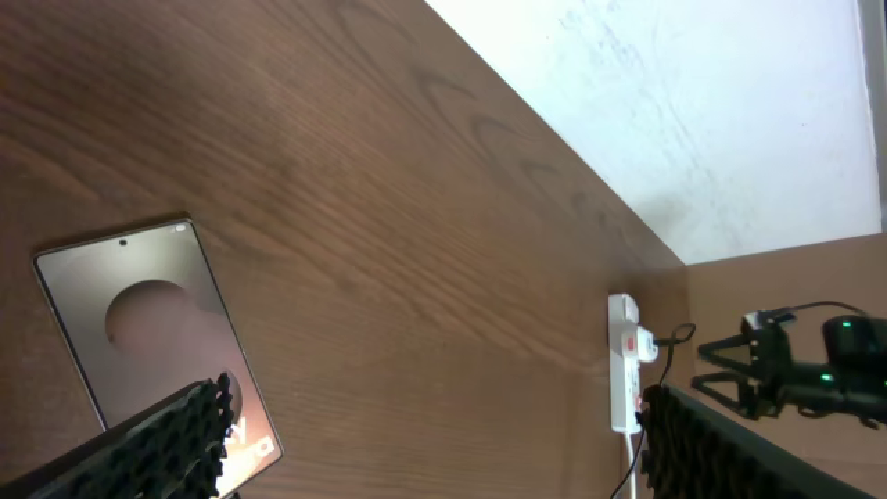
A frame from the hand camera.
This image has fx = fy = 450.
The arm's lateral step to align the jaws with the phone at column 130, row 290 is 0.173 meters to the left.
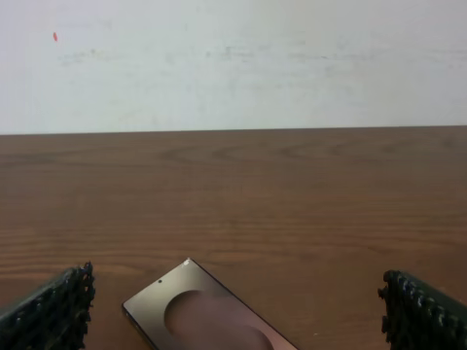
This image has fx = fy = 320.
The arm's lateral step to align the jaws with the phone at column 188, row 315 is 0.048 meters to the left.
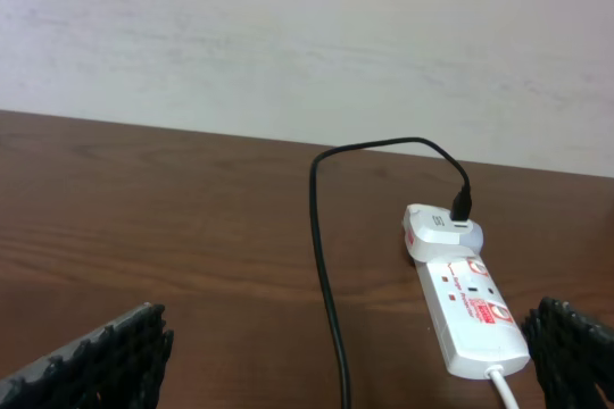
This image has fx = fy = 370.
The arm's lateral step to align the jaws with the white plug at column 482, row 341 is 0.105 meters to the right.
